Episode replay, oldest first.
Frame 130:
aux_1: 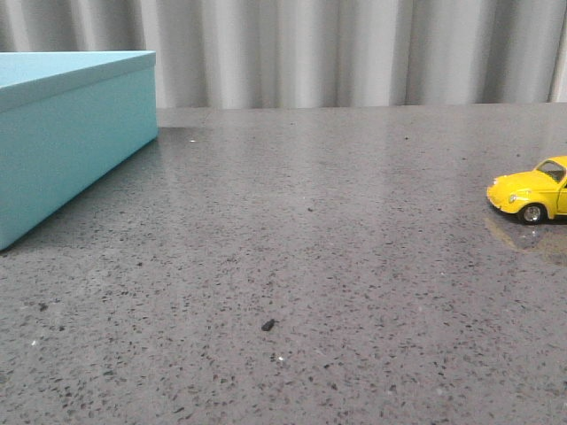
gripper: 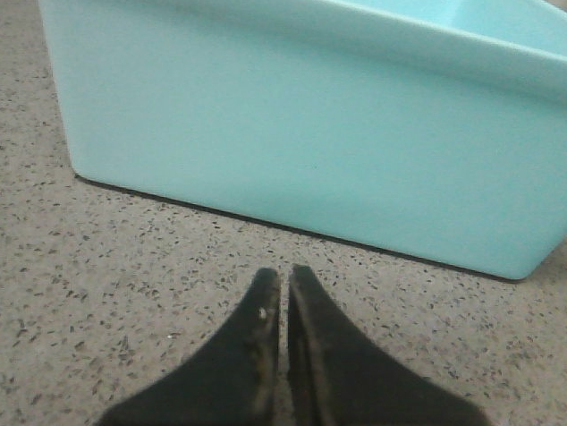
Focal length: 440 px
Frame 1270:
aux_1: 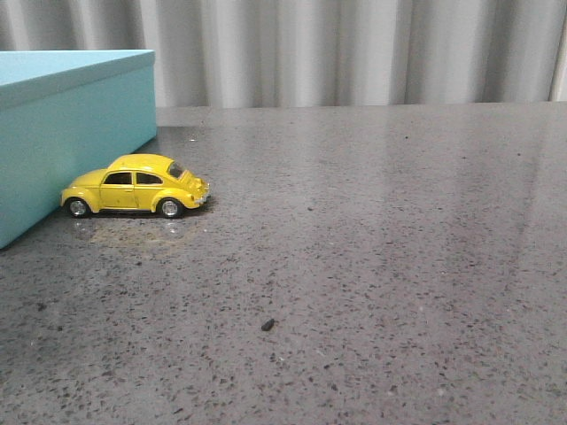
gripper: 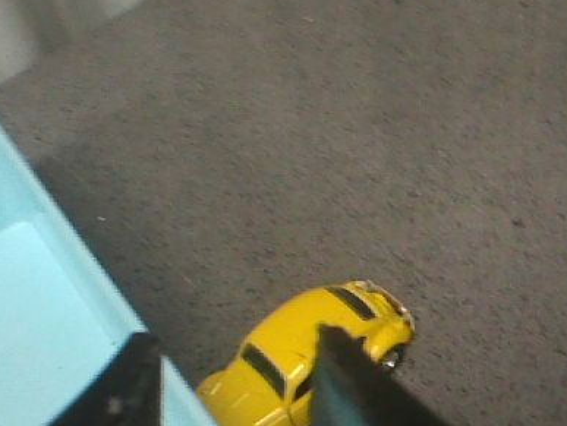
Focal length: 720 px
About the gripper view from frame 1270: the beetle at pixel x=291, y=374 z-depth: 0.298 m
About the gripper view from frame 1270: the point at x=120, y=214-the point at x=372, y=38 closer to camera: the point at x=120, y=214
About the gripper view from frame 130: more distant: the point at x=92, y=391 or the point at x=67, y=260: the point at x=67, y=260
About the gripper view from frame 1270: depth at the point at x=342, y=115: 0.461 m
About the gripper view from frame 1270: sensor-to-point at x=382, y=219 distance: 0.393 m
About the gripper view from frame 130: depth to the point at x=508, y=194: 0.178 m
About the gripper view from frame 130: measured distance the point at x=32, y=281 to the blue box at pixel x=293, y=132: 0.109 m
